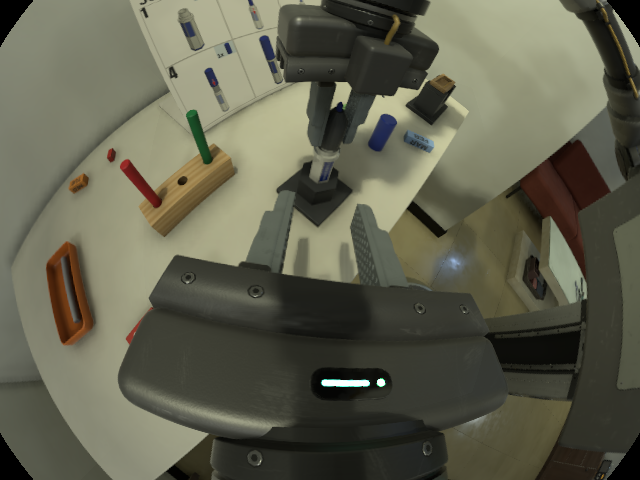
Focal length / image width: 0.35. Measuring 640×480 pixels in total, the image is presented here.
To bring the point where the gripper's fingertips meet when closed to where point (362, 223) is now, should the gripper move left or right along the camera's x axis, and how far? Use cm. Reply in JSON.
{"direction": "right", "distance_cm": 2.2}

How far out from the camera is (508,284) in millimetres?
1260

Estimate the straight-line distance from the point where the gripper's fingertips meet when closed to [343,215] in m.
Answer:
0.17

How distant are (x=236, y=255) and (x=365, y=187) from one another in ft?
0.71

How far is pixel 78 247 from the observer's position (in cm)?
22.4

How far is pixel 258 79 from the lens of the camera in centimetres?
35.0

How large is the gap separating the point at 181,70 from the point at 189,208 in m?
0.24

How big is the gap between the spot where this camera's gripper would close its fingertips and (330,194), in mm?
145

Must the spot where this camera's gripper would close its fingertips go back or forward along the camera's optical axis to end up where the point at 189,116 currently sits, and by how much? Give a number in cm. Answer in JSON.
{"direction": "forward", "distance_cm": 3.7}

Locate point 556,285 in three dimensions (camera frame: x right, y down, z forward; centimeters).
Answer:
(160.6, 30.9, 89.7)

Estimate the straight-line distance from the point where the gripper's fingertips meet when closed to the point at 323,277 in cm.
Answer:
14.7

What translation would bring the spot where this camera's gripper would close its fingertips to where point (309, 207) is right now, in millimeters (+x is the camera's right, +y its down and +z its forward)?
(-17, -24, 150)

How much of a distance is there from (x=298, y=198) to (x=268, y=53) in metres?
0.32

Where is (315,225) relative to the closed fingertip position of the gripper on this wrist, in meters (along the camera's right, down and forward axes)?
(-0.009, 0.001, 0.150)

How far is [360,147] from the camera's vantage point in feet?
1.22

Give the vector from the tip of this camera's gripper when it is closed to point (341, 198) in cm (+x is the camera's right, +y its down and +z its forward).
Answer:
(2.8, -3.9, 16.3)

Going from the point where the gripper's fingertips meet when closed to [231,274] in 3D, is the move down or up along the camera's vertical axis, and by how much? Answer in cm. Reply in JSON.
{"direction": "down", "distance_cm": 3.0}

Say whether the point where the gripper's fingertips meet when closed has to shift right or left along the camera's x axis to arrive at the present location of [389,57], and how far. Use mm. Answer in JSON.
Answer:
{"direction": "right", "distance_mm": 37}

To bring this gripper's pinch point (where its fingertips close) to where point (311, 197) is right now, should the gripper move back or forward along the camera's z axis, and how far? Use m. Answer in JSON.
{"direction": "forward", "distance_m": 0.136}

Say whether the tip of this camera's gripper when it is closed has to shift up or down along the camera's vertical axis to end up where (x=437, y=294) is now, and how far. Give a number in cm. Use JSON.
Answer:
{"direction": "down", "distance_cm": 4.0}
